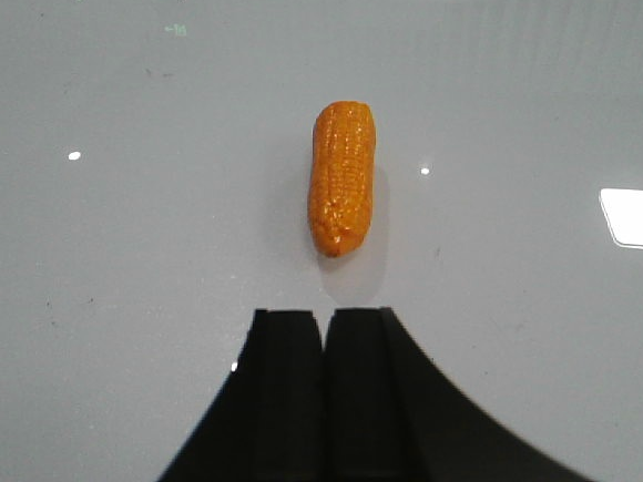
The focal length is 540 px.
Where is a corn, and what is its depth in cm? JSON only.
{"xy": [339, 204], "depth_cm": 31.0}
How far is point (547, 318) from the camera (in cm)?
28.8
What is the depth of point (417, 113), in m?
0.453
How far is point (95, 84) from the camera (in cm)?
51.3
